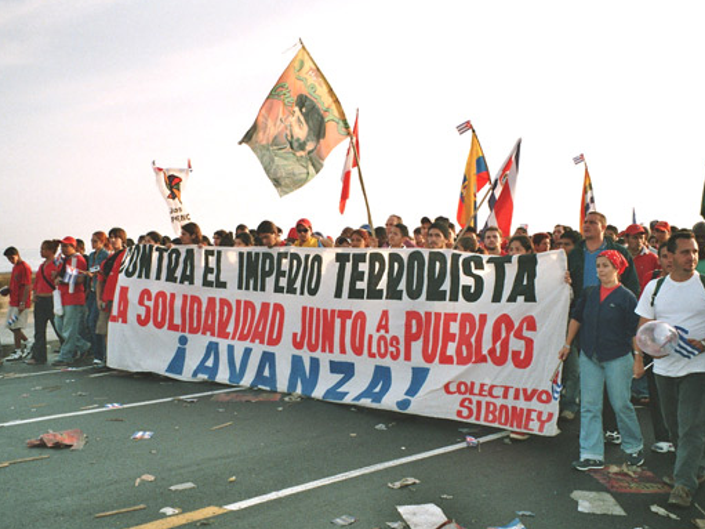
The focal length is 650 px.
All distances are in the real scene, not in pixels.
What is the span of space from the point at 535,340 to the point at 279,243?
447cm

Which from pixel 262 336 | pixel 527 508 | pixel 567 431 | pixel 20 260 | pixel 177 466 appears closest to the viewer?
pixel 527 508

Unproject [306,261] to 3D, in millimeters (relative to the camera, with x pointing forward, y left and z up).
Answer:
(8899, 619, 37)

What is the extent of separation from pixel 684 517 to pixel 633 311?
71.9 inches

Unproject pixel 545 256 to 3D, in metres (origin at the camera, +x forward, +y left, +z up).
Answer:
(6.82, -2.01, 0.09)

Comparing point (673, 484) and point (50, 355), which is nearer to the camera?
point (673, 484)

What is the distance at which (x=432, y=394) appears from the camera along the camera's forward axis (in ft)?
23.9

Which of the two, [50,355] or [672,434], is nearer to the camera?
[672,434]

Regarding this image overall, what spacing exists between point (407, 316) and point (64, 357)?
7379 millimetres

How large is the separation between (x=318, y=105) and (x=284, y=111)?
1.64 feet

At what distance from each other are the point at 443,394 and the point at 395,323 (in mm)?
1073

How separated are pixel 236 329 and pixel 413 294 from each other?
296 centimetres

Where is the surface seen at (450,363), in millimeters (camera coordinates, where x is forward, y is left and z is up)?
(7270, -1090, -1105)

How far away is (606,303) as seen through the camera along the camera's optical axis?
585 centimetres

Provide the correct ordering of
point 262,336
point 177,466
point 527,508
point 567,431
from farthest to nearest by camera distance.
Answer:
point 262,336, point 567,431, point 177,466, point 527,508

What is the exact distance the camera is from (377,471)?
220 inches

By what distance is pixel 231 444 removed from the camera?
6.43m

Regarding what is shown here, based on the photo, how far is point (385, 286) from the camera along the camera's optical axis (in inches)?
316

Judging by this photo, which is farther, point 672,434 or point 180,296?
point 180,296

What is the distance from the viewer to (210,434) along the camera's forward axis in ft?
22.4

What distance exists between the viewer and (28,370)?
1120 cm

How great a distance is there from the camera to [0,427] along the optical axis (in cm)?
720

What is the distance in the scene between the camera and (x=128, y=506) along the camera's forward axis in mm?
4797
